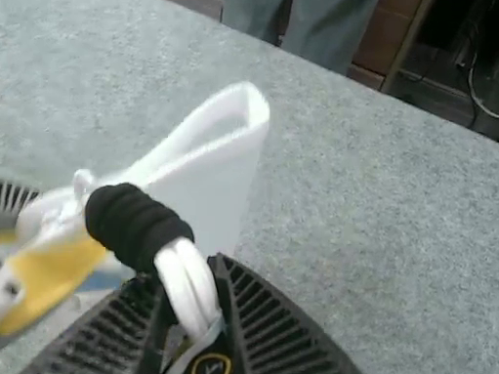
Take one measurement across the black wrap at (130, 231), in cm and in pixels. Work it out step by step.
Real span ≈ 1.8 cm
Endpoints: (113, 251), (157, 201)
Span in the image = √((157 − 113)² + (251 − 201)²) = 67 px
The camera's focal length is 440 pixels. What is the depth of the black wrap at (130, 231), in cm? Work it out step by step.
Distance = focal length × real span ÷ span in the image = 440 × 1.8 ÷ 67 = 11.8 cm
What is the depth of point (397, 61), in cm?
121.8
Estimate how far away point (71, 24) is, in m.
0.53
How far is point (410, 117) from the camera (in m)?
0.47
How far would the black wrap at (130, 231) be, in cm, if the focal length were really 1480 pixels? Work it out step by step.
Distance = focal length × real span ÷ span in the image = 1480 × 1.8 ÷ 67 = 39.8 cm
